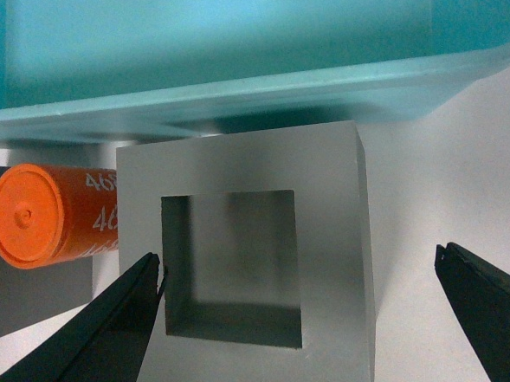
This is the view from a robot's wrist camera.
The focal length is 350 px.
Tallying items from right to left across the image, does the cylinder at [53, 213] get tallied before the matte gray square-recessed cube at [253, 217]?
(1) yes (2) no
2
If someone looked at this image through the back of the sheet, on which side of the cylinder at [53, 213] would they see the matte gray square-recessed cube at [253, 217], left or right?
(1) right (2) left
2
